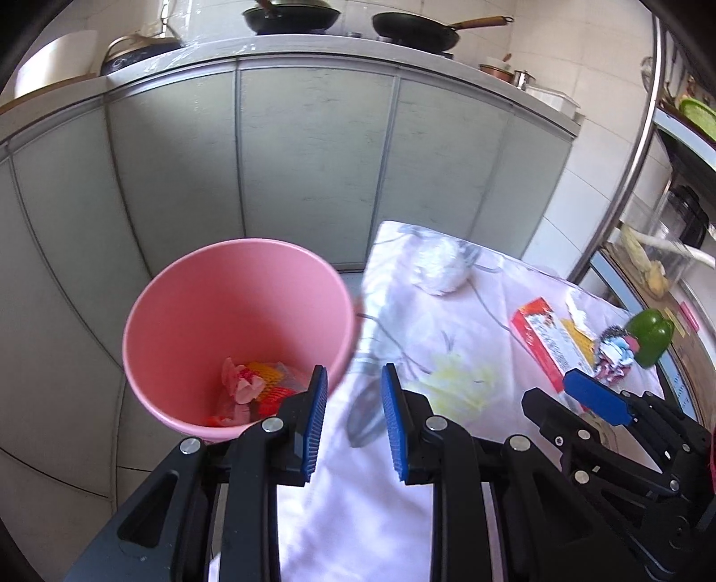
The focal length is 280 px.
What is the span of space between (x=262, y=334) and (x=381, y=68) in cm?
65.8

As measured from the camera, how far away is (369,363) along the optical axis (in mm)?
213

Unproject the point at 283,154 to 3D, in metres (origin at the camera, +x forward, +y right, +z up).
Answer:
(0.618, -0.185, 0.384)

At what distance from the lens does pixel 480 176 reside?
2.543 ft

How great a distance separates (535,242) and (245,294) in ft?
3.94

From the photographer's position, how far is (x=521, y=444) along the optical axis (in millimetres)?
64

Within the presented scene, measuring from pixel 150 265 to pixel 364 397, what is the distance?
901mm

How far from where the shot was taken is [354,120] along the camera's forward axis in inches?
23.16

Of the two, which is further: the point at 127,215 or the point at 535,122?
the point at 535,122

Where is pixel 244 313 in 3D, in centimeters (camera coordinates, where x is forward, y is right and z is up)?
(35.3, -15.2, -1.2)

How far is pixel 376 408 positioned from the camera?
19.2 cm

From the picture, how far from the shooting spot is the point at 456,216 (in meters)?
0.89

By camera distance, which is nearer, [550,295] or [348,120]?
[550,295]

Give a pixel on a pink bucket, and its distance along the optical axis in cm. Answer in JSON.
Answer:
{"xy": [188, 313], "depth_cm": 28.6}

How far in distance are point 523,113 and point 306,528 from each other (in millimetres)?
1053

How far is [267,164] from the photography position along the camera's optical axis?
0.63 meters

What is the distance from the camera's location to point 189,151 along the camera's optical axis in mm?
532

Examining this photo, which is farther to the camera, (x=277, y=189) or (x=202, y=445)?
(x=277, y=189)
